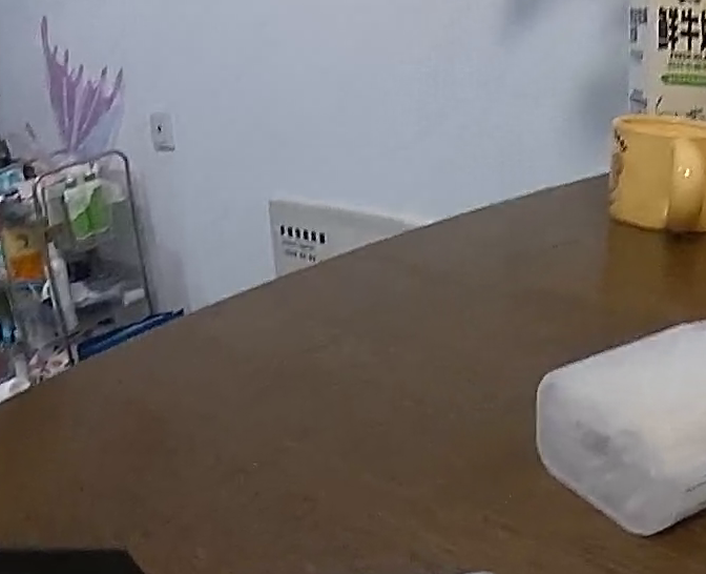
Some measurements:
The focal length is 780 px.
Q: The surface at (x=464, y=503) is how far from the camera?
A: 10.2 in, roughly.
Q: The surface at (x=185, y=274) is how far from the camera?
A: 69.6 in, roughly.
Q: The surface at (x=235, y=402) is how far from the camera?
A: 13.8 in, roughly.
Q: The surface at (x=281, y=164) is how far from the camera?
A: 55.1 in, roughly.
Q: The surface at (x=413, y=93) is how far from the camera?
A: 44.4 in, roughly.
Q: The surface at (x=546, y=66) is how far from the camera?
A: 37.3 in, roughly.
